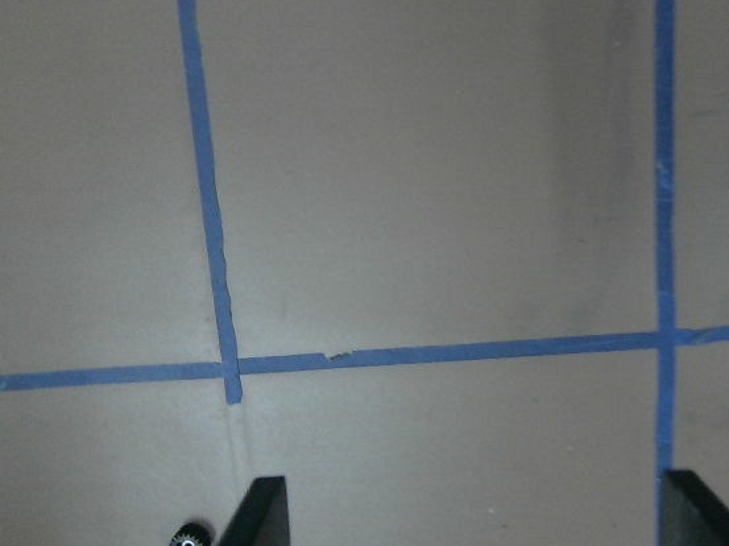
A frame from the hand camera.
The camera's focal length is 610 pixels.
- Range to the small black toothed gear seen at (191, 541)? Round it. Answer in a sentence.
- The small black toothed gear seen at (191, 541) sits 37 centimeters from the camera.
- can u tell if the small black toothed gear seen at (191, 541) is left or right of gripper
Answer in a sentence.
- Measured against the claw, the small black toothed gear seen at (191, 541) lies left.
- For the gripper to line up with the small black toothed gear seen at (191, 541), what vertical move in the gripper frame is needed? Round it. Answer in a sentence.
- In the gripper frame, the vertical correction needed to align with the small black toothed gear seen at (191, 541) is 13 centimeters down.
